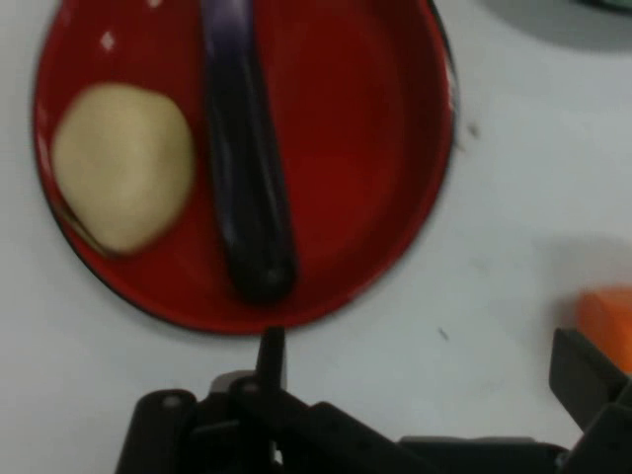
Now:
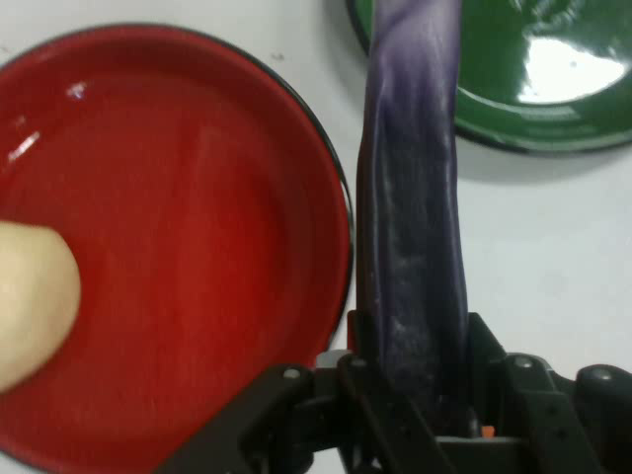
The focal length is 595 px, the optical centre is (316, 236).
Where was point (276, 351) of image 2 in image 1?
[376, 219]
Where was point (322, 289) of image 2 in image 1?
[423, 159]
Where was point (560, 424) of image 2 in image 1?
on the gripper
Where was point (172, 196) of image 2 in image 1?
[277, 71]
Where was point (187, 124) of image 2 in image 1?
out of view
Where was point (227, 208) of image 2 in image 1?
[330, 83]
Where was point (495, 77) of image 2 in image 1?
out of view
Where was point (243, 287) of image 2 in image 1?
[344, 160]
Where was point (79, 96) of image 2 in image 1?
out of view
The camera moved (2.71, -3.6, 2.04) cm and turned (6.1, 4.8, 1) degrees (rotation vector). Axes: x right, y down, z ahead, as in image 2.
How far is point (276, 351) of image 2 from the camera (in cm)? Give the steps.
Same point in image 1: (376, 219)
Lens distortion: small
Corrected for the turn = (376, 219) rotated by (-6.1, -4.8, -1) degrees = (326, 282)
Parallax in y = 282 - 351 = -69 px
Pixels from centre = 282 - 236 = 46 px
Depth = (focal length × move down - pixels from centre × move ahead) / parallax = (595 × (-3.6) - 46 × 2.04) / (-69) = (-2142 - 93.84) / (-69) = -2235.84 / (-69) = 32.4 cm
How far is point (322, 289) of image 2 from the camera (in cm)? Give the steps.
Same point in image 1: (423, 159)
Lens distortion: small
Corrected for the turn = (423, 159) rotated by (-6.1, -4.8, -1) degrees = (371, 222)
Parallax in y = 222 - 289 = -67 px
Pixels from centre = 222 - 236 = -14 px
Depth = (focal length × move down - pixels from centre × move ahead) / parallax = (595 × (-3.6) - (-14) × 2.04) / (-67) = (-2142 - (-28.56)) / (-67) = -2113.44 / (-67) = 31.5 cm
